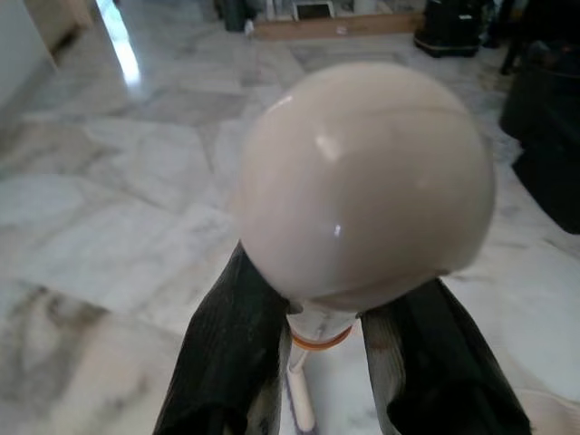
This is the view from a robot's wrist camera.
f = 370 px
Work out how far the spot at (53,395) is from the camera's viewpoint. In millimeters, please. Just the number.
815
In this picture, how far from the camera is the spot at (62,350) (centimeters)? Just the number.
86.9
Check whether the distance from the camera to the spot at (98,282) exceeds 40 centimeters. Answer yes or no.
Yes
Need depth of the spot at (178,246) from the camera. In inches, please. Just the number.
41.8
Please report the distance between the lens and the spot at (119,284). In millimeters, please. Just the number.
976
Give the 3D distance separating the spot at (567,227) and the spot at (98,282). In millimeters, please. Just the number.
1322
